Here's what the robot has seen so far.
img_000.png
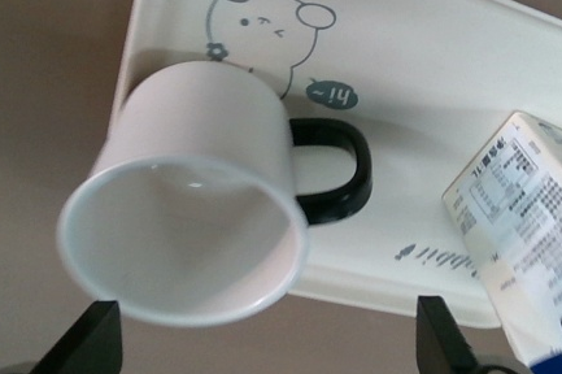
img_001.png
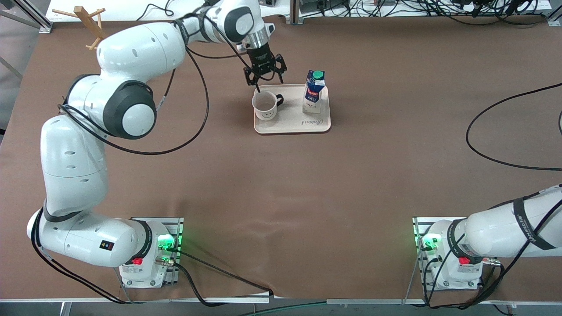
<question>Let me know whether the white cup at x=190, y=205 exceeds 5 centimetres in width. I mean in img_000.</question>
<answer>Yes.</answer>
